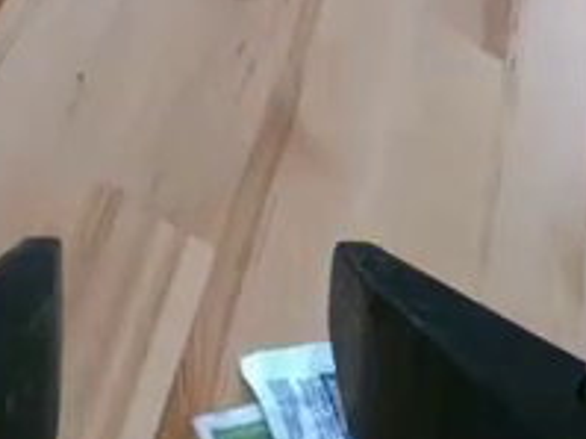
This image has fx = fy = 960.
Prompt: Looking at this photo, what's the depth of the point at [472, 237], in cm? Answer in a sentence.
Response: It's about 33.9 cm away.

Prompt: What's the distance to the point at [346, 19] from the camera position, in cm? Tell me briefly.
Response: 35.2 cm.

Prompt: Please identify which of the point at [558, 363] and the point at [54, 83] is nearest the camera. Answer in a sentence.
Response: The nearer one is the point at [558, 363].

Prompt: Is it more than 30 cm from the camera to the point at [19, 163]?
Response: Nope

Prompt: Estimate how far from the lens the point at [237, 142] is. Report lengths in cm. Tell me briefly.
Response: Around 29.8 cm.

Prompt: What's the as-the-crow-flies distance from the point at [346, 19] to the point at [54, 83], in cm? Tell me briefly.
Response: Somewhere around 12.6 cm.

Prompt: So how far away from us is the point at [337, 33] in this picture, in cm? Answer in a sentence.
Response: The camera is 34.5 cm from the point at [337, 33].

